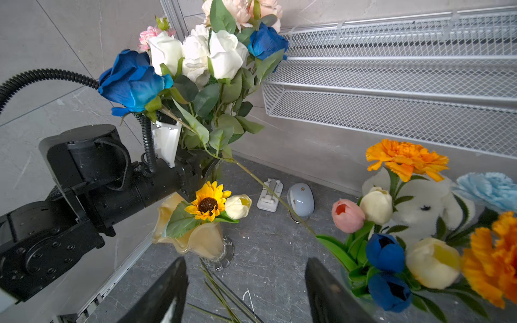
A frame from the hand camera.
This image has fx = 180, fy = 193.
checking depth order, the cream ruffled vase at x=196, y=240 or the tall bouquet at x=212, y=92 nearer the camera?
The tall bouquet

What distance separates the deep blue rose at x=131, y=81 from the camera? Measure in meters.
~0.169 m

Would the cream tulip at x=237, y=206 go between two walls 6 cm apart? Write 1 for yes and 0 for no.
1

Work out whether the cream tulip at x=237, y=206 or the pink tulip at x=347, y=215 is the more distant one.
The cream tulip

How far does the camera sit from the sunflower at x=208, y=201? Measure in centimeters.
~32.1 cm

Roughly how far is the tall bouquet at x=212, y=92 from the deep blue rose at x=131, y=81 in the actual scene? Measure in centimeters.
~8.1 cm

